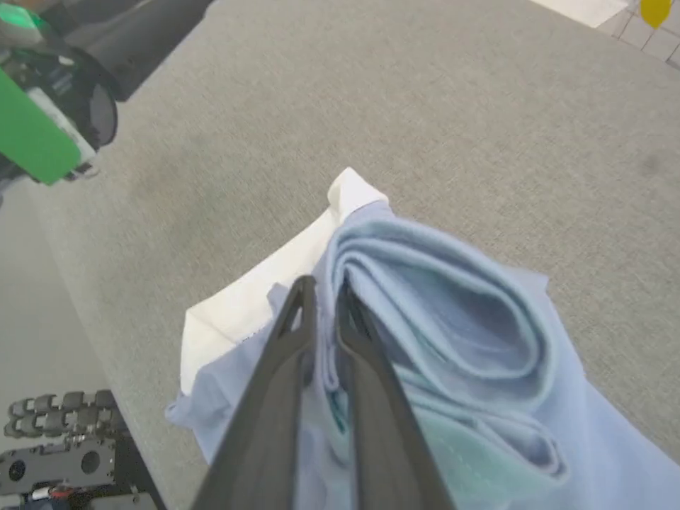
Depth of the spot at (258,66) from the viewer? 33.7 centimetres
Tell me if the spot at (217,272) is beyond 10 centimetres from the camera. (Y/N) Y
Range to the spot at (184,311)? 22.9 centimetres
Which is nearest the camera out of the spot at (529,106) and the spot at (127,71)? the spot at (127,71)
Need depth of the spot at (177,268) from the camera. 24.8 centimetres
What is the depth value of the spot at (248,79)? 33.0 centimetres
